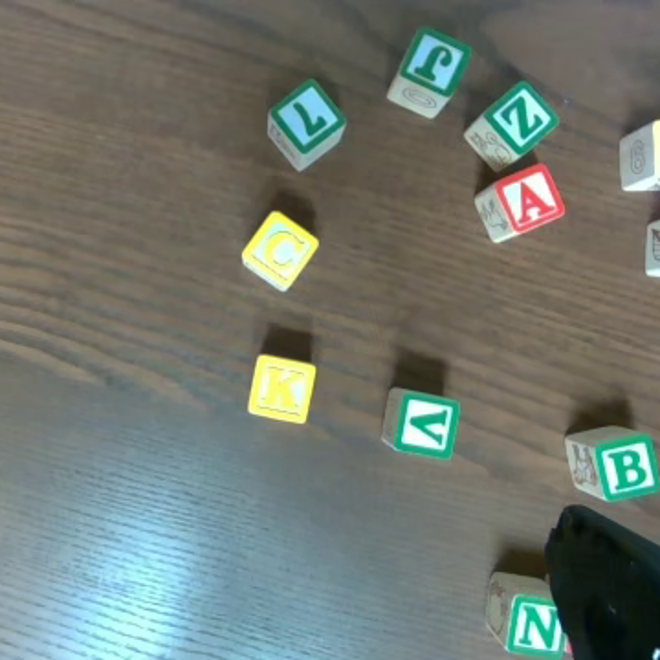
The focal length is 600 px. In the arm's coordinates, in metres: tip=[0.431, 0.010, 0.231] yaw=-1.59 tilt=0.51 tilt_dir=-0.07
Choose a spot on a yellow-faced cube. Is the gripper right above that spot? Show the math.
Yellow-faced cube: at (281, 248)
Going straight down, the gripper lands at: (243, 413)
Offset right in the image ≈ 0.019 m
Offset up in the image ≈ 0.086 m
Image right, in the arm's axes = (cos(yaw), sin(yaw)) = (cos(-1.59), sin(-1.59)) = (-0.019, -1.000)
Image up, in the arm's axes = (-sin(yaw), cos(yaw)) = (1.000, -0.019)
Move = offset right × image right + offset up × image up = 0.019 × (-0.019, -1.000) + 0.086 × (1.000, -0.019) = (0.086, -0.021) m
New position = tip + move = (0.431, 0.010) + (0.086, -0.021) = (0.517, -0.011) m
Length of the move = √(0.086² + (-0.021)²) = 0.089 m
Lined up (within 0.02 m)? 0.089 ≥ 0.02, so no
